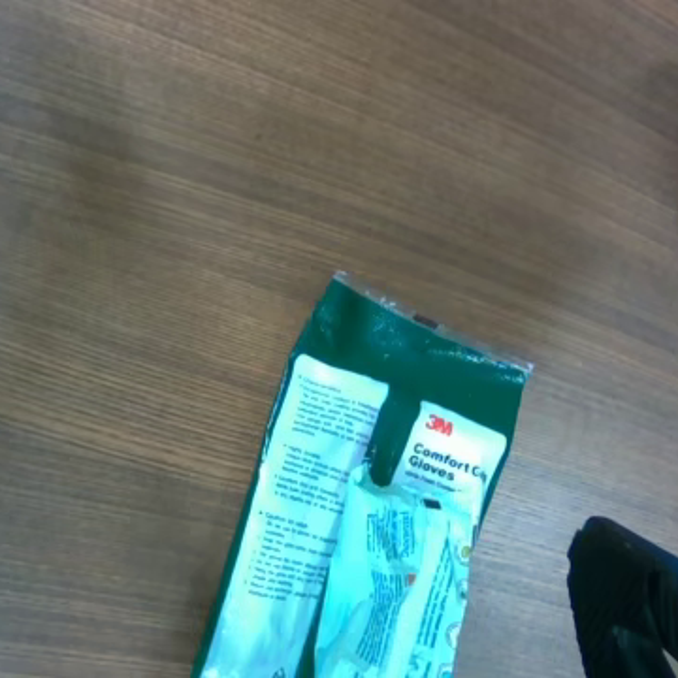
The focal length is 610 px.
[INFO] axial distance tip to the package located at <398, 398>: 0.20 metres.
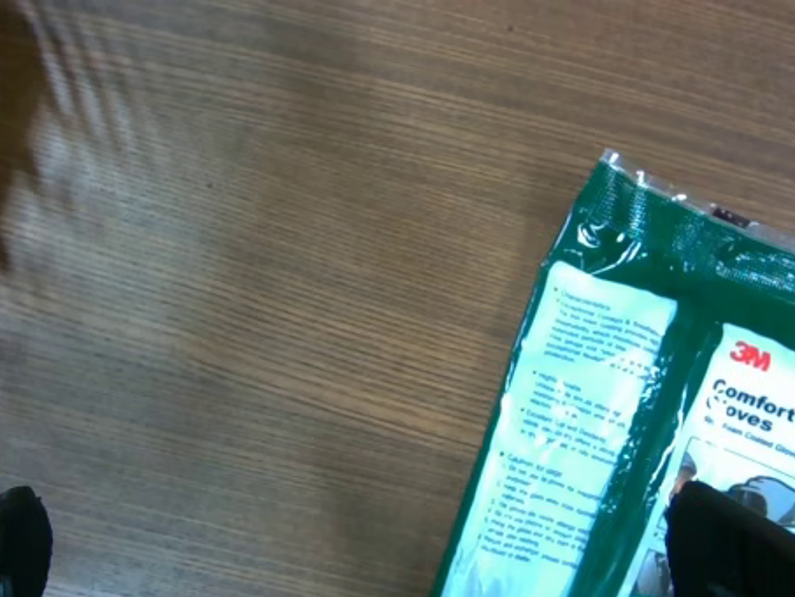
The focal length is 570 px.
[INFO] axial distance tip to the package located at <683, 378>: 0.12 metres.
